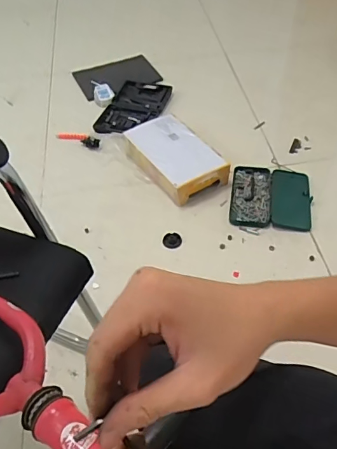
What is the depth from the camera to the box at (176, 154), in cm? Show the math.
Edges: (123, 134), (227, 182)
Actual size across the view ≈ 38.1 cm
Size in pixels = √((227 − 123)² + (182 − 134)²) = 115 px
Focal length ≈ 430 px
Distance = focal length × actual size ÷ size in pixels = 430 × 38.1 ÷ 115 = 142.5 cm
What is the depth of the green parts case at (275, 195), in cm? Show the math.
Edges: (230, 199), (312, 199)
Actual size across the view ≈ 26.1 cm
Size in pixels = 312 − 230 = 82 px
Distance = focal length × actual size ÷ size in pixels = 430 × 26.1 ÷ 82 = 136.9 cm
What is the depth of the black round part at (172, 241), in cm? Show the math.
Edges: (162, 240), (182, 240)
Actual size across the view ≈ 5.9 cm
Size in pixels = 182 − 162 = 20 px
Distance = focal length × actual size ÷ size in pixels = 430 × 5.9 ÷ 20 = 126.8 cm
